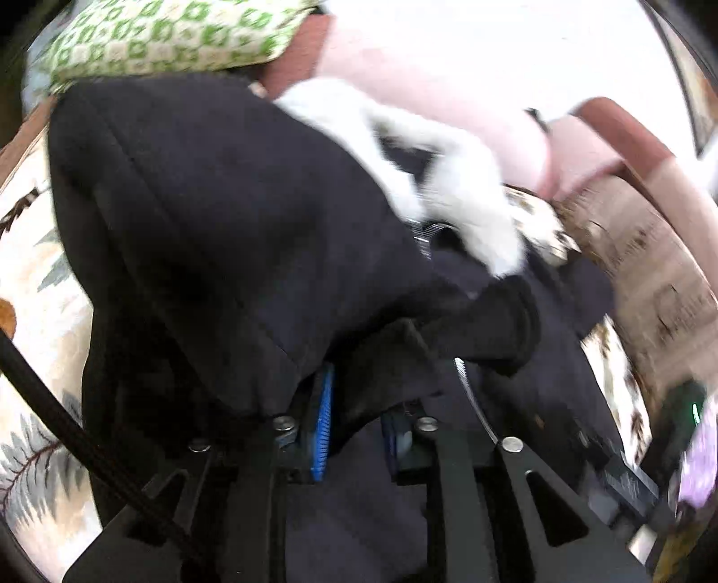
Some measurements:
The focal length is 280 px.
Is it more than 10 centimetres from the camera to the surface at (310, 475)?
No.
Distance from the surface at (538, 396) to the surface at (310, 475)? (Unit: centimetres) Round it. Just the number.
27
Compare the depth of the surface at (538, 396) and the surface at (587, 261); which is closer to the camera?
surface at (538, 396)
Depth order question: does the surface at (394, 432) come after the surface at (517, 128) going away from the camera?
No.
